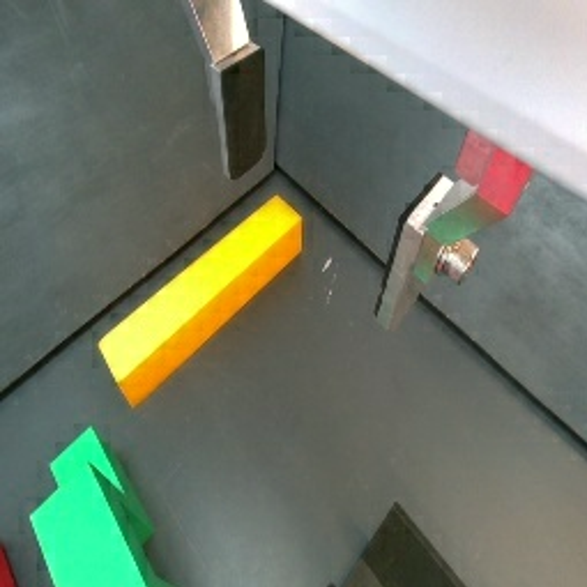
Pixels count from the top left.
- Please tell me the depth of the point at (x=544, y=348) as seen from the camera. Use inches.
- The depth is 11.9 inches.
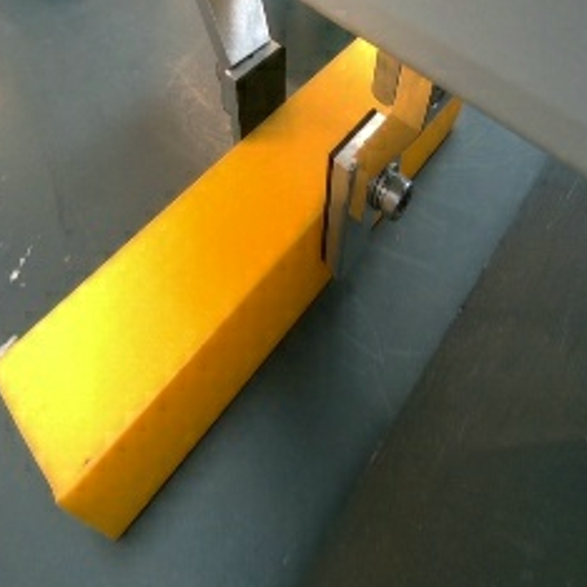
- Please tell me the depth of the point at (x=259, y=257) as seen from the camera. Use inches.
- The depth is 4.5 inches.
